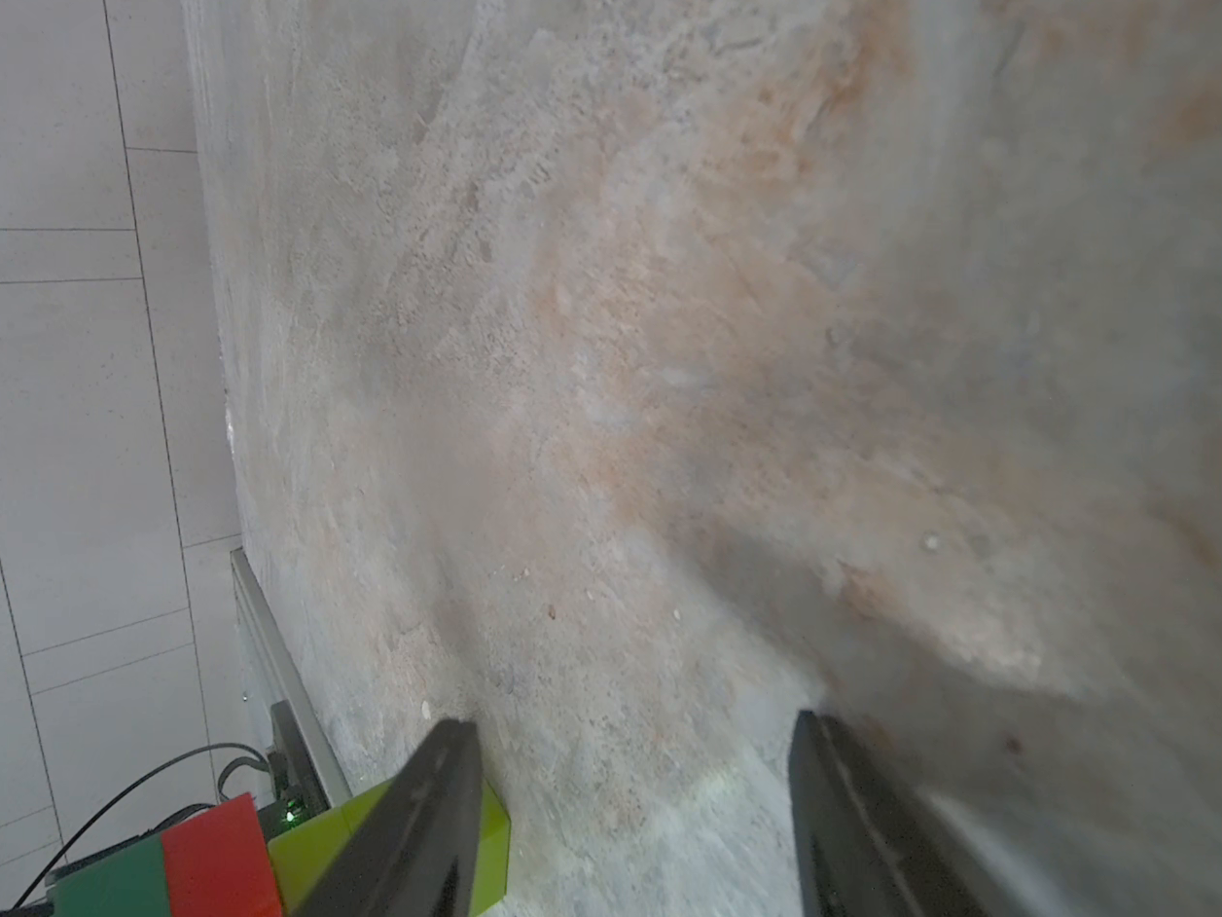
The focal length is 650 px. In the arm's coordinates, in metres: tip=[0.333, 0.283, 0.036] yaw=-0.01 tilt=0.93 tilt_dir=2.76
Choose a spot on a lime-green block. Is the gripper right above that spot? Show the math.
Lime-green block: pixel (313, 841)
Where the gripper would land: (740, 683)
Error right in the picture ≈ -0.117 m
Error up in the picture ≈ -0.088 m
Picture right, in the arm's axes = (cos(yaw), sin(yaw)) = (cos(-0.01), sin(-0.01)) = (1.000, -0.010)
Picture up, in the arm's axes = (-sin(yaw), cos(yaw)) = (0.010, 1.000)
Move = error right × picture right + error up × picture up = -0.117 × (1.000, -0.010) + (-0.088) × (0.010, 1.000) = (-0.118, -0.087) m
New position = tip + move = (0.333, 0.283) + (-0.118, -0.087) = (0.215, 0.196) m
Length of the move = √((-0.118)² + (-0.087)²) = 0.147 m
Lined up (within 0.02 m)? 0.147 ≥ 0.02, so no
